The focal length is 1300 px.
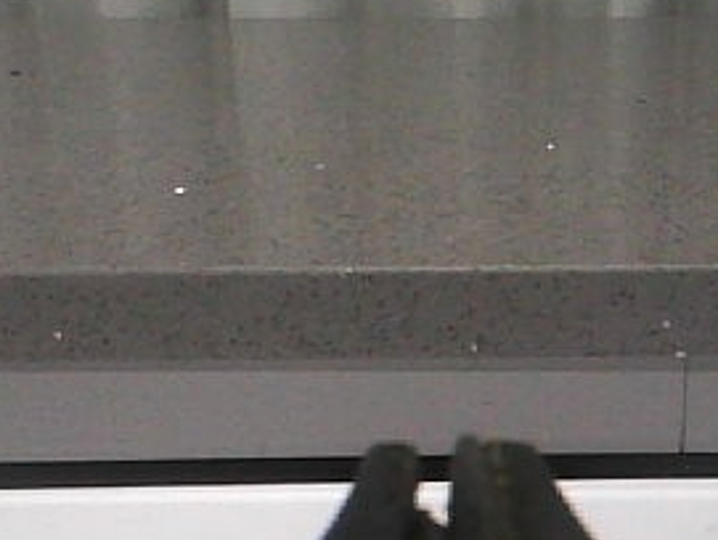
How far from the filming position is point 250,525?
1.706ft

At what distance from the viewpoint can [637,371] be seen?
1.733 ft

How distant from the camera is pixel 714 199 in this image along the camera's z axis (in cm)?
59.0

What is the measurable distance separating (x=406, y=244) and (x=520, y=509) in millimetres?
443

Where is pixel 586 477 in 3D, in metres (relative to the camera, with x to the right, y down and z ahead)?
(0.096, 0.088, 0.544)

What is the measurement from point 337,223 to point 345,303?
0.061m

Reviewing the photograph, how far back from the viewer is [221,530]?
517 mm

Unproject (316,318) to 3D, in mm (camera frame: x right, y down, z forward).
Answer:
(-17, 20, 524)

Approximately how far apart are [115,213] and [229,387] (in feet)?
0.355

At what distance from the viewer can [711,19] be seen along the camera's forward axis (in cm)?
108.2

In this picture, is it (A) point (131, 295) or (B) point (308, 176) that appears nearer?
(A) point (131, 295)

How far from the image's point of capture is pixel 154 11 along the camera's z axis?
113.1cm

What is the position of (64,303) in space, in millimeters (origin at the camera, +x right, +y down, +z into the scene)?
(-116, 13, 528)

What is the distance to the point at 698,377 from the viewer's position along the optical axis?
528mm

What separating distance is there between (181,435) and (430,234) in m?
0.134

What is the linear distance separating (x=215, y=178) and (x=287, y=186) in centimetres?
4.1

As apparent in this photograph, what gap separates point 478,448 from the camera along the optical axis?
11.4 centimetres

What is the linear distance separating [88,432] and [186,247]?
0.087 metres

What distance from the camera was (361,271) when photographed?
51.5 centimetres
